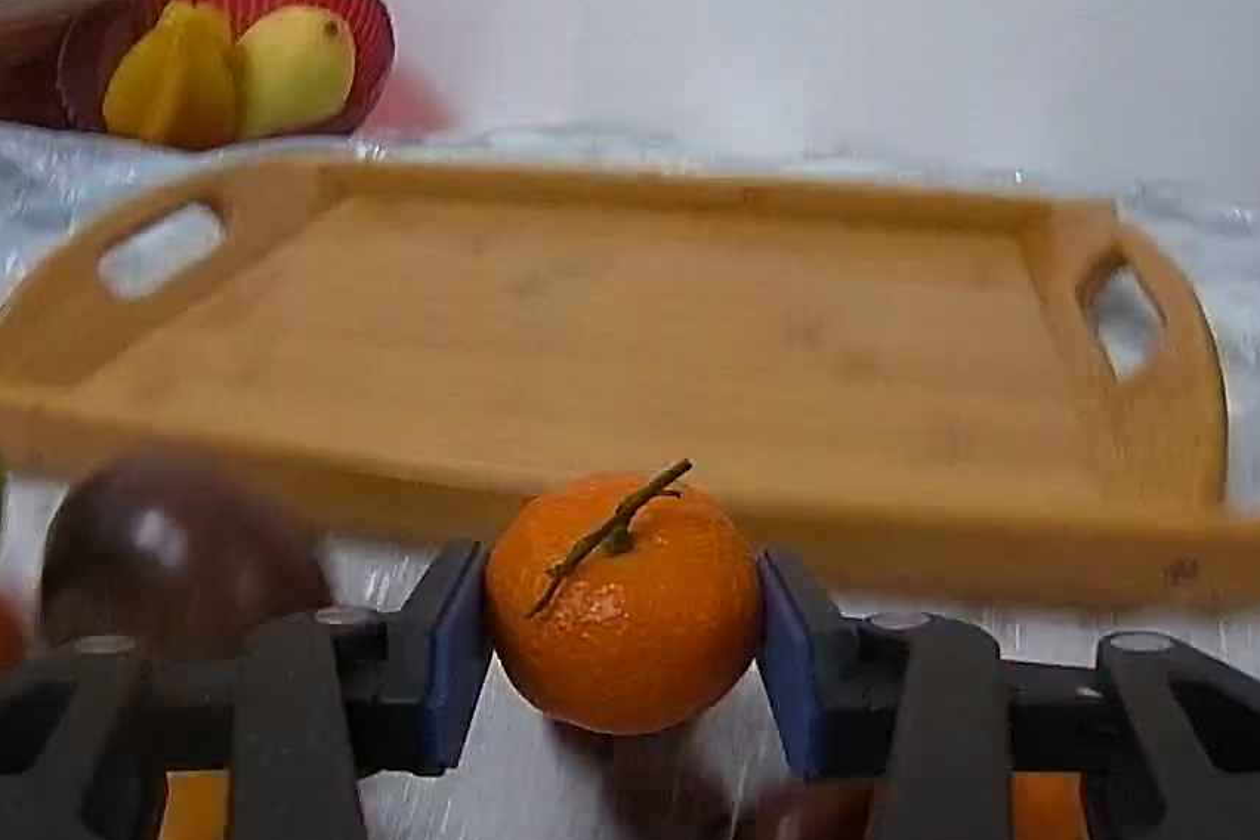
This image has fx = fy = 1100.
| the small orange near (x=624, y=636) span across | 3.3cm |
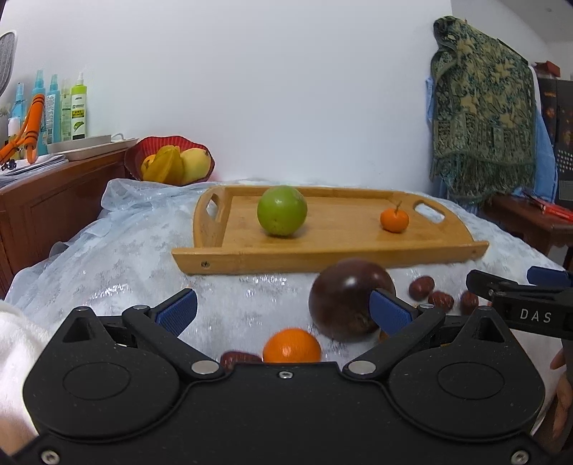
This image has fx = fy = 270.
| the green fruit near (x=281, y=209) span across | 5.7cm |
